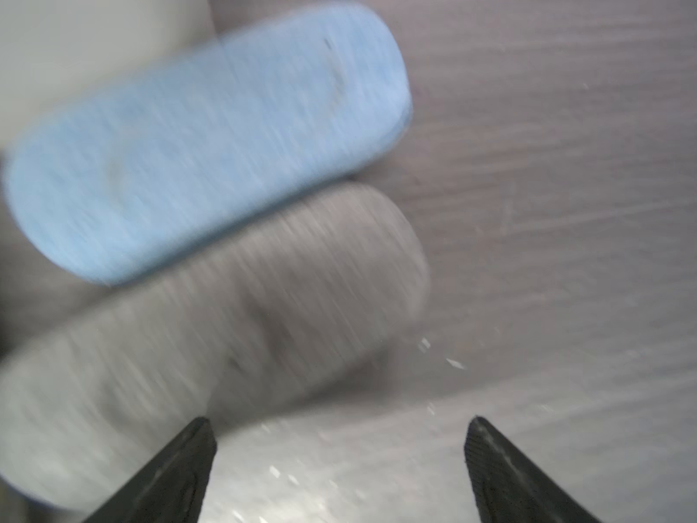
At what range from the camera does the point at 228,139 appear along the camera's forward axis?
104mm

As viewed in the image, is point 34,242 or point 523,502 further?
point 34,242

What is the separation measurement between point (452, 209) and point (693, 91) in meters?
0.18

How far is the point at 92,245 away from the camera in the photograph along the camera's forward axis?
10.0 cm

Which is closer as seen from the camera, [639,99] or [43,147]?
[43,147]

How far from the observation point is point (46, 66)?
10.4 centimetres

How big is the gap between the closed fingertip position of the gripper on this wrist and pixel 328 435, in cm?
4.4

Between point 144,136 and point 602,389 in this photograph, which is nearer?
point 144,136

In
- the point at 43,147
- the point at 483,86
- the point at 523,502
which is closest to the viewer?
the point at 523,502

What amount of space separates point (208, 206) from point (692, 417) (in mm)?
254

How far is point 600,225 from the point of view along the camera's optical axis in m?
0.16

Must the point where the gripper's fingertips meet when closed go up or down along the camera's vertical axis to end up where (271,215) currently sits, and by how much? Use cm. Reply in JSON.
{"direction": "up", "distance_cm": 6.8}

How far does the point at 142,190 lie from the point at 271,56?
63 millimetres

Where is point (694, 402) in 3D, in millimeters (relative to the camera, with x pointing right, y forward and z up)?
(183, 155, -69)

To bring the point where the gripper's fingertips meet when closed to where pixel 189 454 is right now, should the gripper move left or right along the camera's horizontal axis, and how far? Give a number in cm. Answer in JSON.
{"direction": "left", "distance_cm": 3.9}

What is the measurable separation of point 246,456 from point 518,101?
218 millimetres

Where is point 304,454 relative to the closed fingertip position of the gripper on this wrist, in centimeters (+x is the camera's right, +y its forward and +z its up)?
(-2.0, 3.5, -2.9)

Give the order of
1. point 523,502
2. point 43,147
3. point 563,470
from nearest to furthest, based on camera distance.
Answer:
point 523,502 → point 43,147 → point 563,470

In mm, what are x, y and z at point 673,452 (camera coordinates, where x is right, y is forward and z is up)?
(167, 150, -91)

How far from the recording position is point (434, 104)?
159 millimetres

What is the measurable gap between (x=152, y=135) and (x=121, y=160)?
0.042 ft

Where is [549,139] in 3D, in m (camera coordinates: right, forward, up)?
(0.113, 0.165, 0.064)

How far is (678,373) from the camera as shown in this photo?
0.511ft

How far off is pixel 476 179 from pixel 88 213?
0.17 metres

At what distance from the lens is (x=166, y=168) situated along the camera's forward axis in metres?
0.10

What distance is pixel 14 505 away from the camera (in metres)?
0.11

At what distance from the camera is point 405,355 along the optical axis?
0.460 feet
